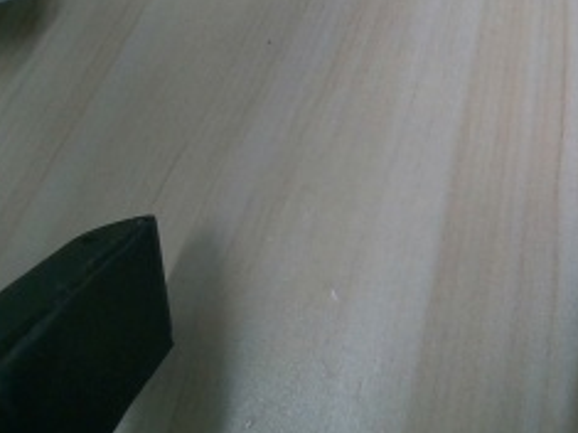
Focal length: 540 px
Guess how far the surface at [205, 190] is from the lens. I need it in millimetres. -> 117 mm
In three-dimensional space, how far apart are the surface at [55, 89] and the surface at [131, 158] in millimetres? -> 29 mm
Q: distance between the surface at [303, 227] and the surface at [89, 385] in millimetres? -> 51 mm
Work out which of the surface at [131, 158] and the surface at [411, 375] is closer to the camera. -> The surface at [411, 375]
